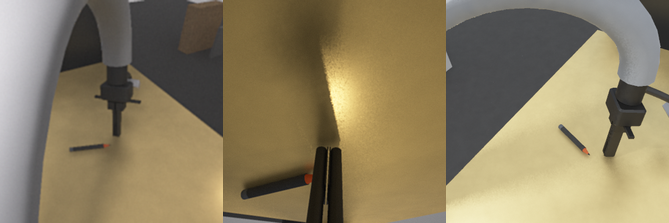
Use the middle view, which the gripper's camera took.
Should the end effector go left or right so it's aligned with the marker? left
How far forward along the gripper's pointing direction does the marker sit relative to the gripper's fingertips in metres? 0.008
